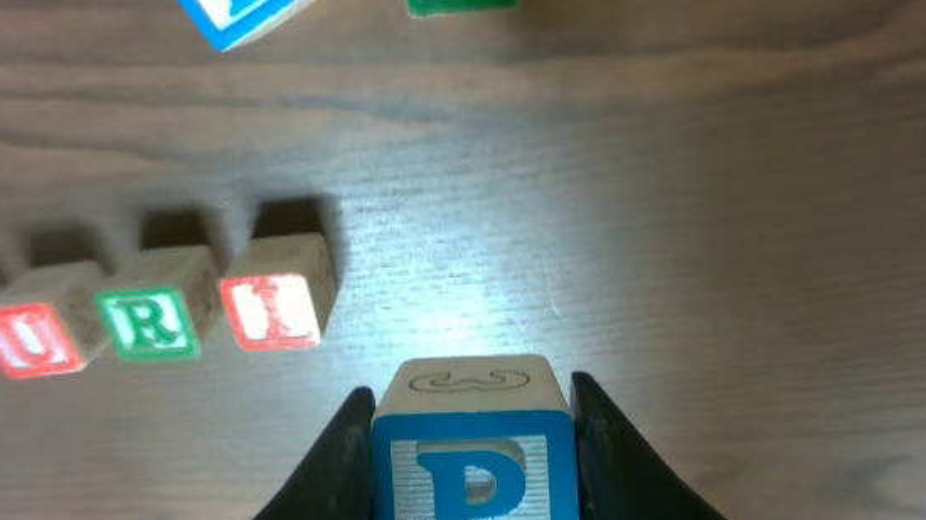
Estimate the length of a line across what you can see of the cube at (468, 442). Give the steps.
True size ≈ 2.9 cm
Edge pixels: (372, 442), (573, 442)
Size in pixels = 573 − 372 = 201 px
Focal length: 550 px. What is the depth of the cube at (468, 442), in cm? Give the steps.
Distance from the camera = focal length × true size / size in pixels = 550 × 2.9 / 201 = 7.9 cm
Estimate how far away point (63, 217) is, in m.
0.21
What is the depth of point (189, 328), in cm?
19.1
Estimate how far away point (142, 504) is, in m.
0.28
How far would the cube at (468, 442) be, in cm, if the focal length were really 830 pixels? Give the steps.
Distance from the camera = focal length × true size / size in pixels = 830 × 2.9 / 201 = 12.0 cm
